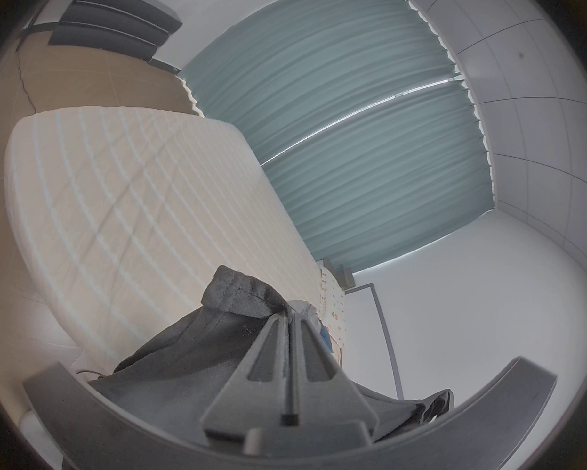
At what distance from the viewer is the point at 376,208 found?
1.698 metres

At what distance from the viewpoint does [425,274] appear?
4.727 feet

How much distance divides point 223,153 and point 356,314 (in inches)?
69.00

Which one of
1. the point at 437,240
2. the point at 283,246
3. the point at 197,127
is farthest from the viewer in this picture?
the point at 437,240

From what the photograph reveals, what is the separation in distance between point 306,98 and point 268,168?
81.3 centimetres

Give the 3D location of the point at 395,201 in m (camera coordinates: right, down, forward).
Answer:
(1.111, -0.358, 1.627)

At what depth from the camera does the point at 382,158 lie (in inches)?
57.51

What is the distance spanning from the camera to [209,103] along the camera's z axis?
56.26 inches

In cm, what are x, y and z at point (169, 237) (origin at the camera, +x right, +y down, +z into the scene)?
(-36.8, 0.8, 41.8)

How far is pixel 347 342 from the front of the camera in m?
1.275

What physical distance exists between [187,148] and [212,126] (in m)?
0.402

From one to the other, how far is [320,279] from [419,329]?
3.260ft

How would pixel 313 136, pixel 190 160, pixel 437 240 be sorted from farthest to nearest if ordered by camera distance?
pixel 437 240
pixel 313 136
pixel 190 160

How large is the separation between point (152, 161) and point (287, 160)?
137.8 cm

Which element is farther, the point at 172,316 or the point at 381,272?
the point at 381,272

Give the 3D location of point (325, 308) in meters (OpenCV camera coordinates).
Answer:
(0.258, 0.593, 1.265)

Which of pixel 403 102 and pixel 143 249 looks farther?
pixel 403 102

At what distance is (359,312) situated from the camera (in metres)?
1.498

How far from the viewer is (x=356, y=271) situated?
208.0 cm

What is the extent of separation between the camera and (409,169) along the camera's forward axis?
1.448m

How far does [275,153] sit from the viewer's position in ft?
5.256

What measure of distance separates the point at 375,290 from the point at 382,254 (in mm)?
509

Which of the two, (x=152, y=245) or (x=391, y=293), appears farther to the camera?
(x=391, y=293)
